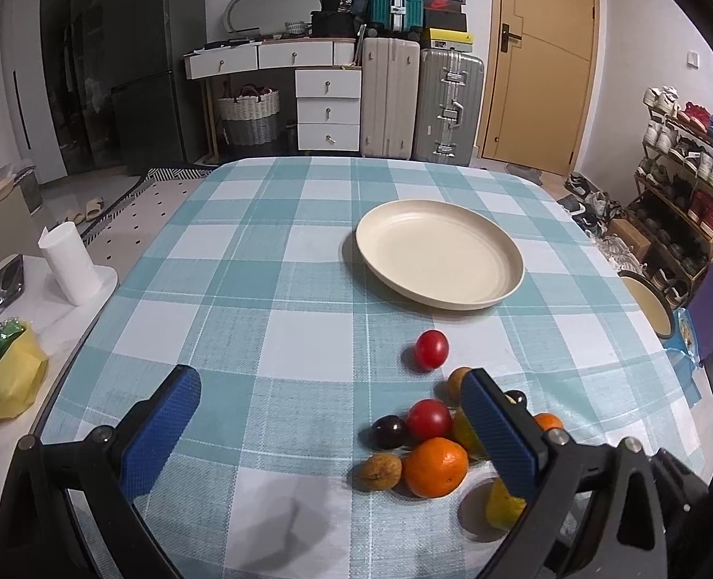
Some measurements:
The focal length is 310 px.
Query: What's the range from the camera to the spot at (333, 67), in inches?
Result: 55.6 inches
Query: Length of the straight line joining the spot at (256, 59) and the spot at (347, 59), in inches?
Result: 20.3 inches
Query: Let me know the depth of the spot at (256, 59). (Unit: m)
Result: 1.329 metres
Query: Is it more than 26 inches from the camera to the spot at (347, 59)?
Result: Yes
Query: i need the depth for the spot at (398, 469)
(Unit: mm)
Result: 176 millimetres
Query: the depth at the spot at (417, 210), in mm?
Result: 426 millimetres
